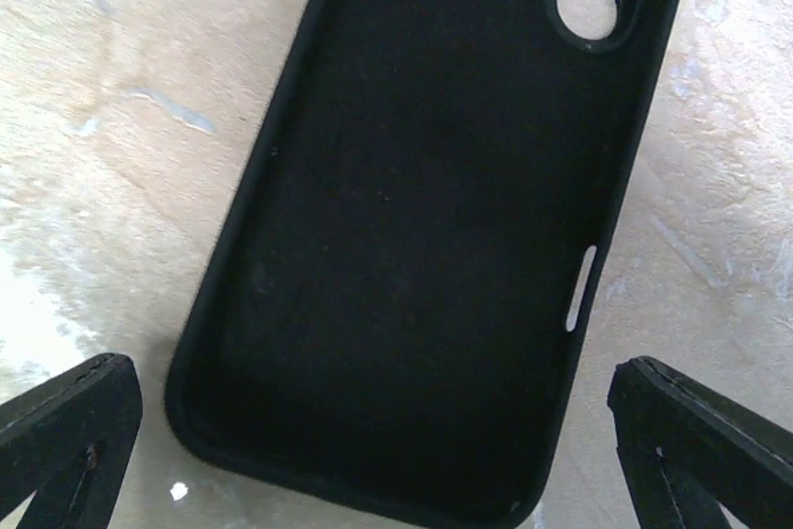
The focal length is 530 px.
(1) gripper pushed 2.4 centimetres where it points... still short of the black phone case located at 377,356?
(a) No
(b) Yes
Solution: a
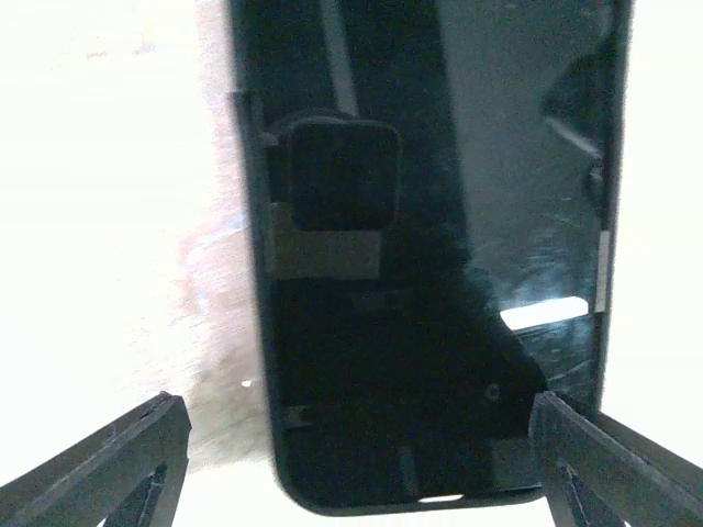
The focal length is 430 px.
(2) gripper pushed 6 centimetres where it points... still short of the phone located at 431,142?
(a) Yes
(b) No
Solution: b
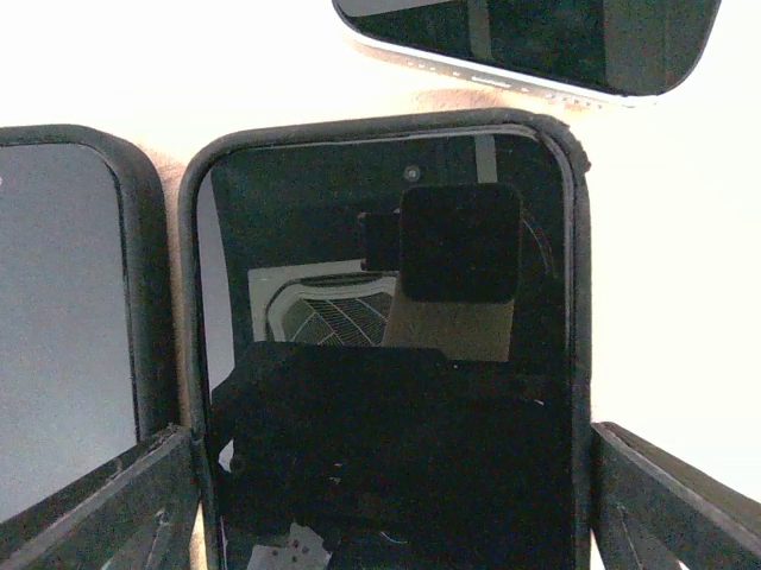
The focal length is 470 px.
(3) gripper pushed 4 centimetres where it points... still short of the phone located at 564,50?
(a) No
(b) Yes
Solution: a
